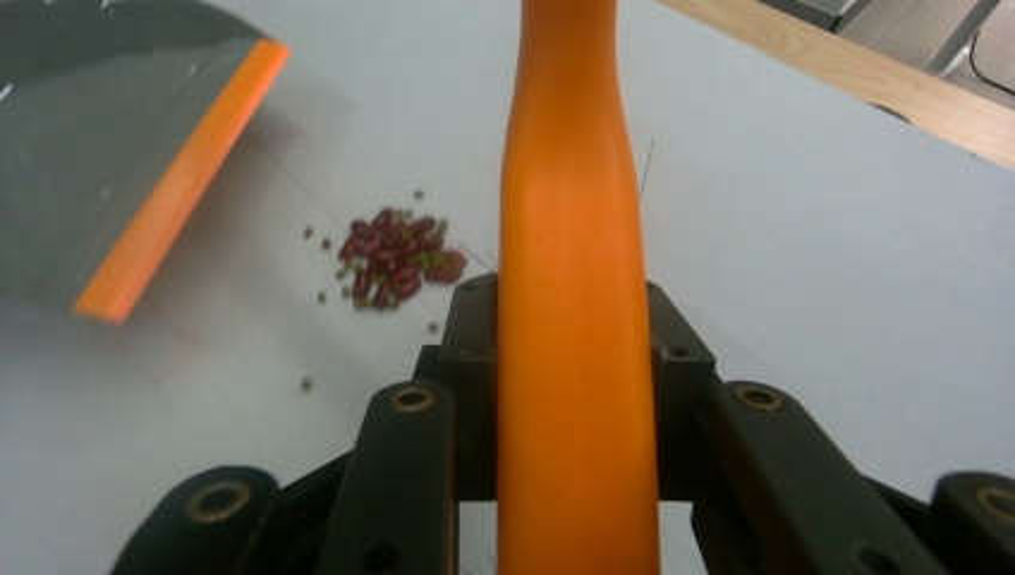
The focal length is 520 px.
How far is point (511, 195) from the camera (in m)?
0.087
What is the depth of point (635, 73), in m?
0.343
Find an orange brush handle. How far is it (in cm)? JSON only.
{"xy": [575, 420], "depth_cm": 7.2}
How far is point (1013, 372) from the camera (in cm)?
22.9
